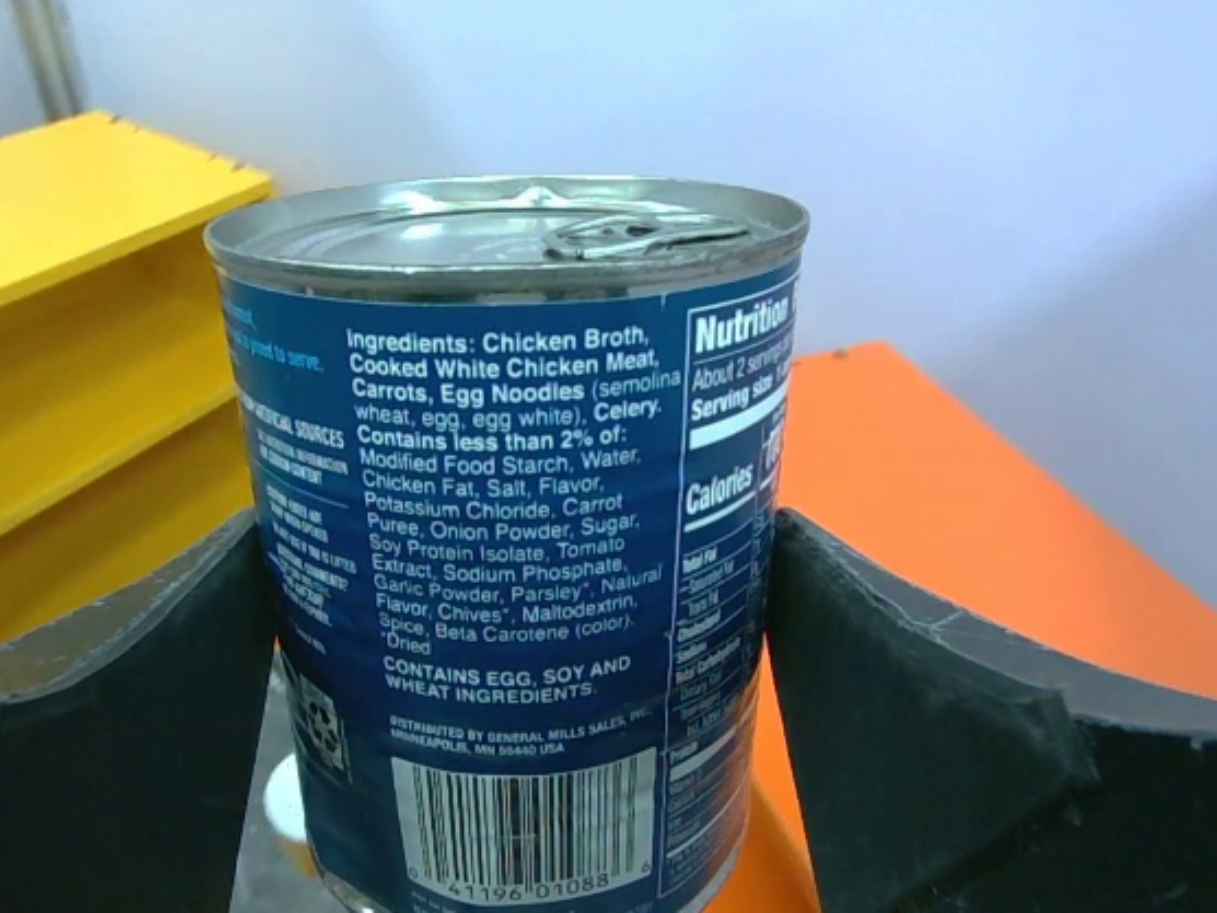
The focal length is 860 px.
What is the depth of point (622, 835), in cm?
12.1
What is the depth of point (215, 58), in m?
0.711
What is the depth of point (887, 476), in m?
0.434
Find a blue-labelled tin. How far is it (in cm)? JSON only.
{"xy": [513, 386], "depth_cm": 9.2}
